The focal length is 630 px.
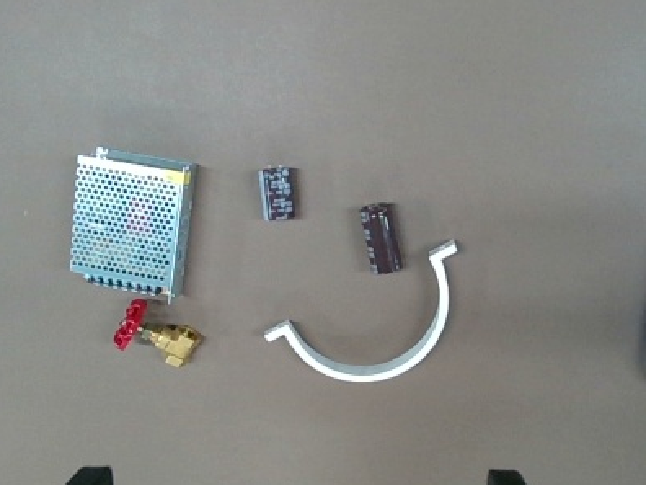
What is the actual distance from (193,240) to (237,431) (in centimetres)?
20.1

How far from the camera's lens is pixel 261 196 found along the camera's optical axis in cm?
57.9

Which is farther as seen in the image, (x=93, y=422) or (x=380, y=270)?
(x=93, y=422)

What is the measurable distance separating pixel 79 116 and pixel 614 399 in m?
0.581

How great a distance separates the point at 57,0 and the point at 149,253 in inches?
9.67

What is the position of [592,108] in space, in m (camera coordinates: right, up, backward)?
(0.241, 0.119, -0.560)

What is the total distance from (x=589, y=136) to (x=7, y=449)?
66.8cm

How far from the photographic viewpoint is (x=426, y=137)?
57.8 cm

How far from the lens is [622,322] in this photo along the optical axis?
0.589 m

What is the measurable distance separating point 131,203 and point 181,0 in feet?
0.616

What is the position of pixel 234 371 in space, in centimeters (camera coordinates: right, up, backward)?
(-8.9, -13.0, -63.5)

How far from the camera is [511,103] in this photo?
1.856 ft

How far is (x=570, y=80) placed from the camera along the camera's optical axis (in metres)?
0.558

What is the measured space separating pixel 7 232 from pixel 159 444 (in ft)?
0.864

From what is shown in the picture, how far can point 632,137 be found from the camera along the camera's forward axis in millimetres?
560

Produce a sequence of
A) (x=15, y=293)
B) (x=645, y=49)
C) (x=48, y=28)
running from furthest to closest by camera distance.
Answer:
(x=15, y=293)
(x=48, y=28)
(x=645, y=49)

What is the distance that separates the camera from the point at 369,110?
579 mm

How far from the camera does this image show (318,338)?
620 millimetres

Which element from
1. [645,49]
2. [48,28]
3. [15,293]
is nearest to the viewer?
[645,49]

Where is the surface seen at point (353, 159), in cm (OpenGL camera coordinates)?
(2.8, 7.6, -58.8)

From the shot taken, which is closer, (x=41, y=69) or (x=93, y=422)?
(x=41, y=69)

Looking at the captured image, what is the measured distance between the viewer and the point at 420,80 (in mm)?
570

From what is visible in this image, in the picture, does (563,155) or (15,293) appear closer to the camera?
(563,155)
